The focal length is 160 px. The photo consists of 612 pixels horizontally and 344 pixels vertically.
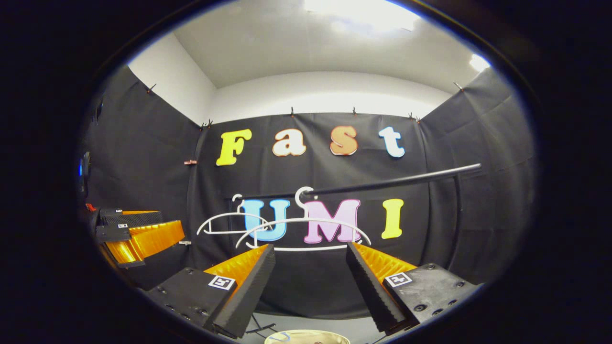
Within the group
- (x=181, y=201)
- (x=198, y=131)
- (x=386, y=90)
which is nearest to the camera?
(x=181, y=201)

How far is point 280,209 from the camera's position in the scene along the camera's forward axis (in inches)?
35.15

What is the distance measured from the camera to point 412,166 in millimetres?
934

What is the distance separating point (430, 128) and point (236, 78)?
2628 millimetres

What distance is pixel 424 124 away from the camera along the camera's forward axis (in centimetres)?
102.4

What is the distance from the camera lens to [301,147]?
101.6cm

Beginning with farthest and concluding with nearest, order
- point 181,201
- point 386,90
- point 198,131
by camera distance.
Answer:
point 386,90 > point 198,131 > point 181,201

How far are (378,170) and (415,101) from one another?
151.9 cm

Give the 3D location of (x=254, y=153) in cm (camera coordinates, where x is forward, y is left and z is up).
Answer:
(100.5, 36.6, 17.6)

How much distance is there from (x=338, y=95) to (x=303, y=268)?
182.2cm

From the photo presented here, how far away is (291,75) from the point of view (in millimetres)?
1674

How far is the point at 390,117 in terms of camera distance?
3.596ft

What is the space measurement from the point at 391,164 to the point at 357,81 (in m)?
1.403

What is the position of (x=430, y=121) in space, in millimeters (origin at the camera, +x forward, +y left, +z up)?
(964, -1117, 567)

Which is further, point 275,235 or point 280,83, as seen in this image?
point 280,83

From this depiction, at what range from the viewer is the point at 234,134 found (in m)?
1.047

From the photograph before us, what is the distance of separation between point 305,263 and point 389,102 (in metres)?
1.935

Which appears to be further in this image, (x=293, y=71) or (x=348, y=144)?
(x=293, y=71)

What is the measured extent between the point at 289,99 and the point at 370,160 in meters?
1.180

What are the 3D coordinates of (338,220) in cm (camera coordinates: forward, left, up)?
(85.9, -18.4, -29.5)

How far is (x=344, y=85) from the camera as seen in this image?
4.977ft

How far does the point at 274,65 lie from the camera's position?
62.84 inches
